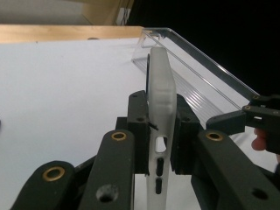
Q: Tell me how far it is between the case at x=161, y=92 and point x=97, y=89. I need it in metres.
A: 0.240 m.
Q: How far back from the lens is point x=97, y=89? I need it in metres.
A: 0.313 m.
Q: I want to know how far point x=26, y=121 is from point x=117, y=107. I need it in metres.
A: 0.127 m.
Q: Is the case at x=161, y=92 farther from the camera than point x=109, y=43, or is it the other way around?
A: Point x=109, y=43.
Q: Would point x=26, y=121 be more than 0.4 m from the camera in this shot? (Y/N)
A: N.
